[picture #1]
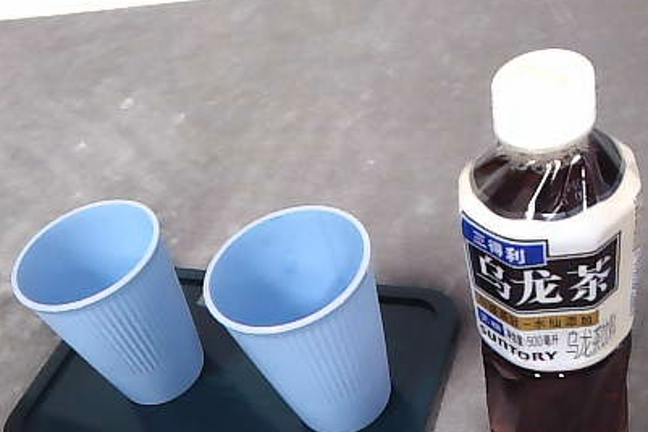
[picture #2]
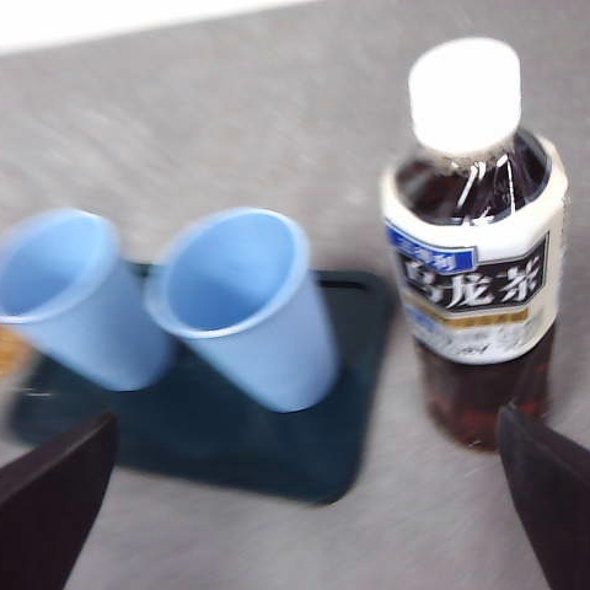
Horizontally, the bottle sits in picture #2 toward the right.
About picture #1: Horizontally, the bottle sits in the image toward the right.
